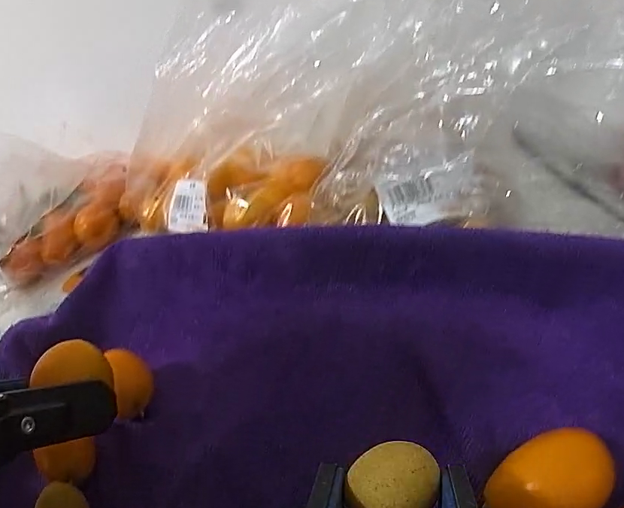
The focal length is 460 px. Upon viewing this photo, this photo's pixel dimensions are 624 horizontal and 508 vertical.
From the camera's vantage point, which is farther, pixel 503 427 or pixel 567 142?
pixel 567 142

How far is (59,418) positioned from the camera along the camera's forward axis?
0.409 feet

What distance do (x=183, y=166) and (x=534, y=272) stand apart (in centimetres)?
24.9

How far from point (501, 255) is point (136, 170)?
301 mm

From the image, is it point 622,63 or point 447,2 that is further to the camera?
point 447,2

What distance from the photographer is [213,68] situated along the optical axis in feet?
0.959

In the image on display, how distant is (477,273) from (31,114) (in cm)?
49.3

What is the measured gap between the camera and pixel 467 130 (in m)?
0.205

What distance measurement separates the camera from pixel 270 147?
0.302m

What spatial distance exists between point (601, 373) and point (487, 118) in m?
0.122

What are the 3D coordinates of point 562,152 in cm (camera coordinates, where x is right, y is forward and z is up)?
(11.0, 18.6, 5.1)

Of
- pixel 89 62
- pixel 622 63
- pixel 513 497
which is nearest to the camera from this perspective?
pixel 513 497

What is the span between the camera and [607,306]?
17.0 centimetres

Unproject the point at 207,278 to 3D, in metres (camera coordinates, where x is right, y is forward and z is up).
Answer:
(-0.057, 0.251, -0.012)

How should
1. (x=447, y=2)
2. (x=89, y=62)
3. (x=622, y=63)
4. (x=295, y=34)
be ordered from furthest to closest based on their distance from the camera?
(x=89, y=62) > (x=295, y=34) > (x=447, y=2) > (x=622, y=63)

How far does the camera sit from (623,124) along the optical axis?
0.158 m

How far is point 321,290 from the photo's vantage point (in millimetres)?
229

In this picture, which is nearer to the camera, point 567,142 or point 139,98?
point 567,142

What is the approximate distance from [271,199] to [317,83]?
7.7 centimetres

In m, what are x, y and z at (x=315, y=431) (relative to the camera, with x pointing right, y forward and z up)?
(0.000, 0.172, -0.069)

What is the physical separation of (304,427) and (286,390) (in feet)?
0.073

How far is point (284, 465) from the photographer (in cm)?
16.3

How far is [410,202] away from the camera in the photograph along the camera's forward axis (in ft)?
0.775
